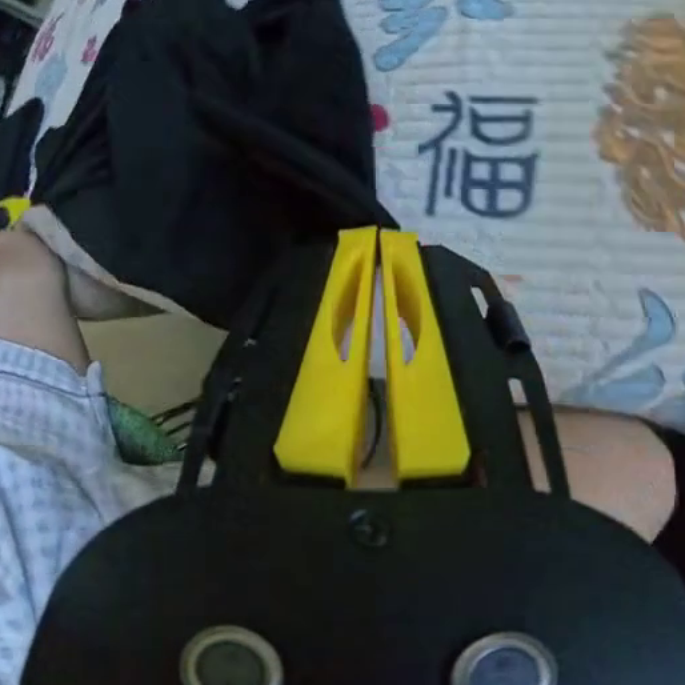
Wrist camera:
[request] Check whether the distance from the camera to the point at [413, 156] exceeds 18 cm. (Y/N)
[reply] Y.
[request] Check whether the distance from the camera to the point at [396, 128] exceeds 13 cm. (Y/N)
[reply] Y.
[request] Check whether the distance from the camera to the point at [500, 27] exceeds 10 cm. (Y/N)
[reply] Y.
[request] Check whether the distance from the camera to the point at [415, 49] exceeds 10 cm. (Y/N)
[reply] Y.
